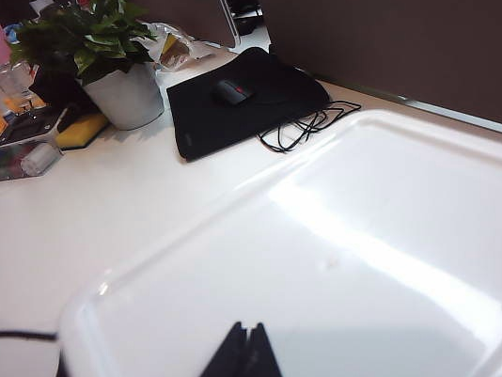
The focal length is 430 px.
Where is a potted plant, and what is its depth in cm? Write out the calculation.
Position in the image: (93, 44)
Opposite edges: (82, 83), (131, 4)
Size in the image = √((131 - 82)² + (83 - 4)²) = 93 px
Actual size ≈ 17.6 cm
Distance = focal length · actual size / size in the image = 430 · 17.6 / 93 = 81.4 cm
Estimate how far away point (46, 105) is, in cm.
103.7
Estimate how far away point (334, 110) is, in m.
0.74
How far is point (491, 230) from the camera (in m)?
0.42
